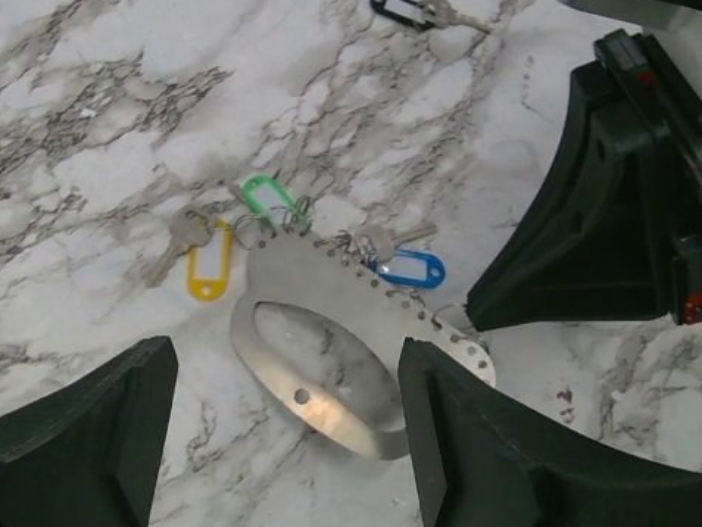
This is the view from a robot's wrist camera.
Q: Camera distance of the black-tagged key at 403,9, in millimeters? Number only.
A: 406
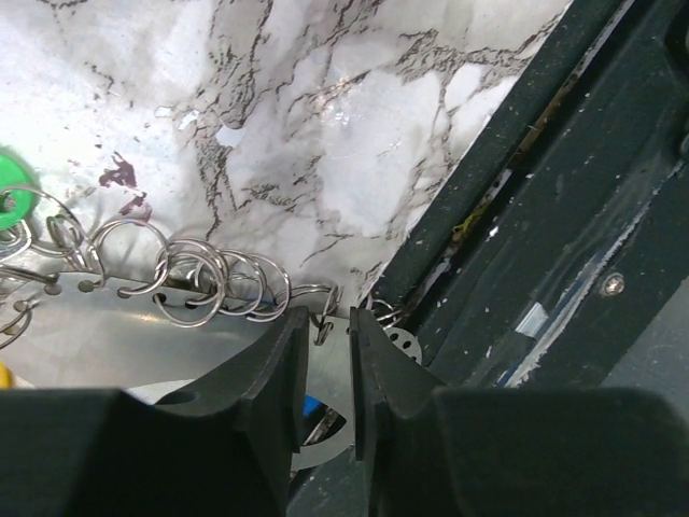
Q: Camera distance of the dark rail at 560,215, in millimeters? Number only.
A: 181
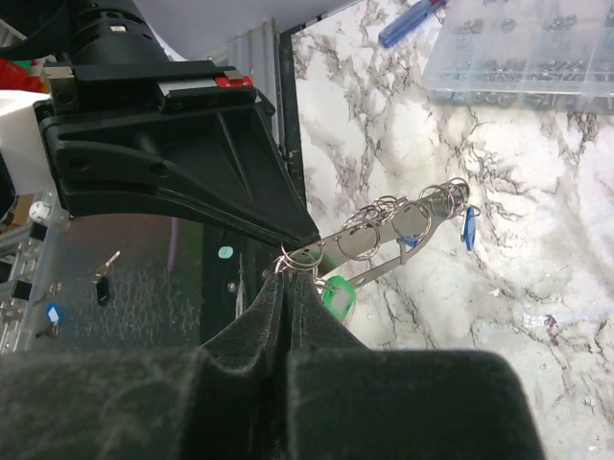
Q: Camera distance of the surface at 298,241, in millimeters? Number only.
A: 189
